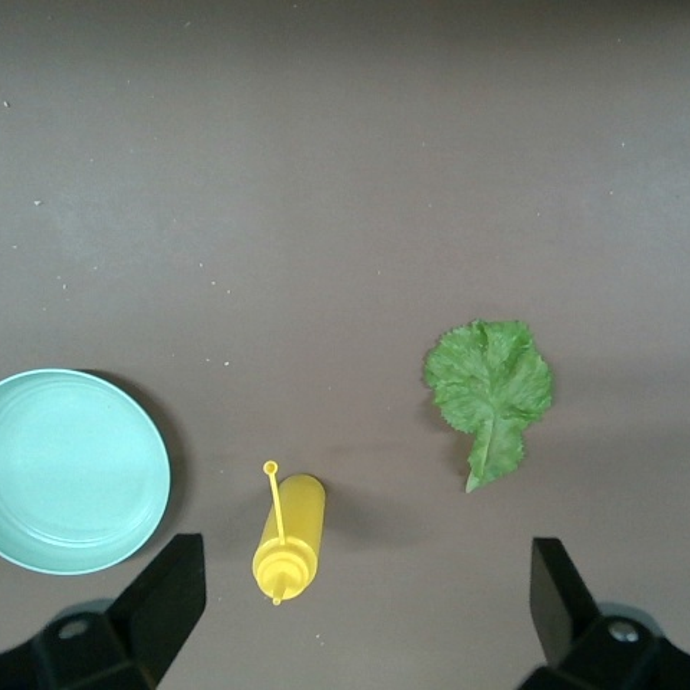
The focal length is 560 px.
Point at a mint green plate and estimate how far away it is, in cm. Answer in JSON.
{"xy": [59, 470], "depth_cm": 53.1}
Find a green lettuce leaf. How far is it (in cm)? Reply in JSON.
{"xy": [488, 377], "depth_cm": 53.5}
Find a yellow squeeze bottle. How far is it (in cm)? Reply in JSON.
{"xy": [286, 554], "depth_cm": 40.1}
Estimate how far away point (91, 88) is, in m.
0.494
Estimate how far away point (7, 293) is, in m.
0.514
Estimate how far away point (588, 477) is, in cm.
56.2
